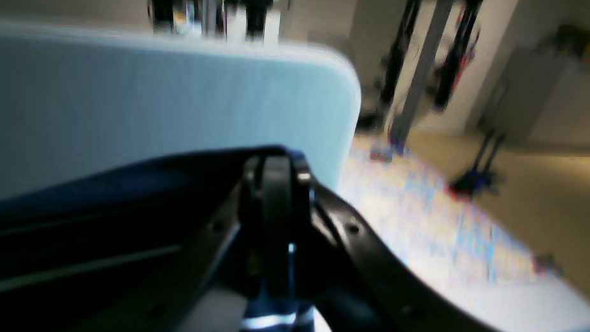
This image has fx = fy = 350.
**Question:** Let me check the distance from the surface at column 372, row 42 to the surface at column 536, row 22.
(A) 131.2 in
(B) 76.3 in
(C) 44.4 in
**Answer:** (C)

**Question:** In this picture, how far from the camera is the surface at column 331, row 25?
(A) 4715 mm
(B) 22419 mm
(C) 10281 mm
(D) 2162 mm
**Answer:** (D)

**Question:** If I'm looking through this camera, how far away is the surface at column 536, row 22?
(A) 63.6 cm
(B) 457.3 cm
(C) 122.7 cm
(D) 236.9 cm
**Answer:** (D)

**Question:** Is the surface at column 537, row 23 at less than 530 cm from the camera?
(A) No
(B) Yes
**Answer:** (B)

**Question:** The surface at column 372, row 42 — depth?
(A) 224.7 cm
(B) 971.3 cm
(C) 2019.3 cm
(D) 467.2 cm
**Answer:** (A)

